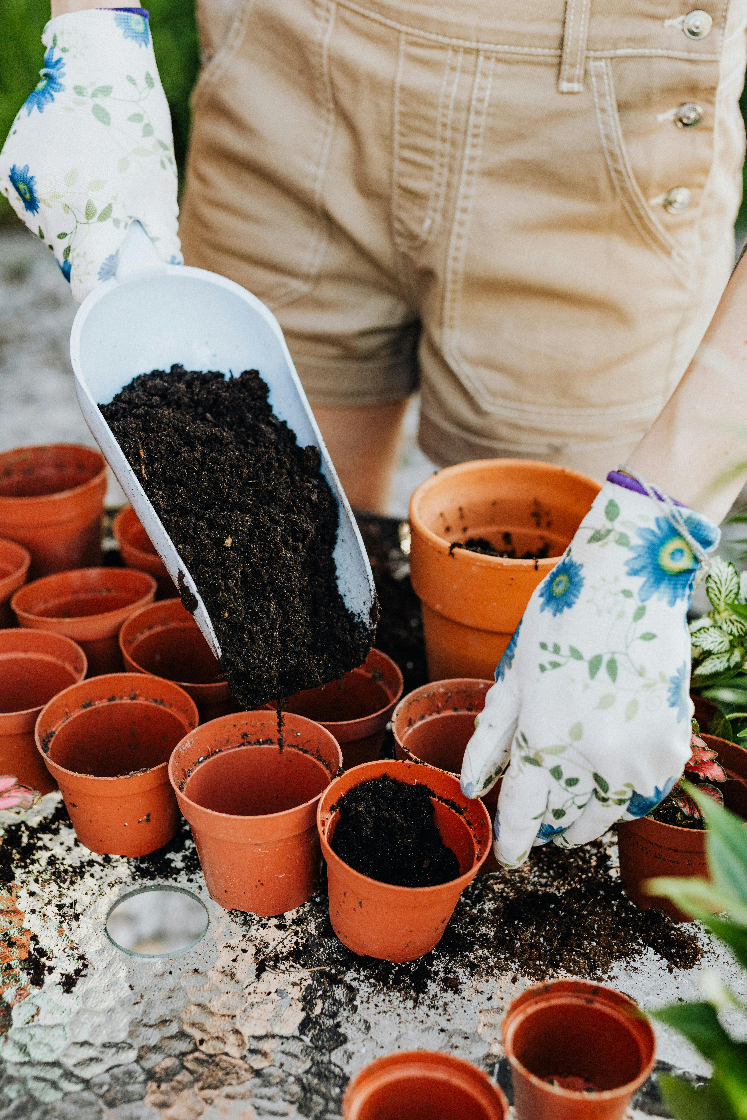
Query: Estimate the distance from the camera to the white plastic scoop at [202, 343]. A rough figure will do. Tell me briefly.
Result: I'd estimate 70 cm.
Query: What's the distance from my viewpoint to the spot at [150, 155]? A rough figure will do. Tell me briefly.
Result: Maybe 67 cm.
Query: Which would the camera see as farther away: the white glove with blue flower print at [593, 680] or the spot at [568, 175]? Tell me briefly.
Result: I'd go with the spot at [568, 175].
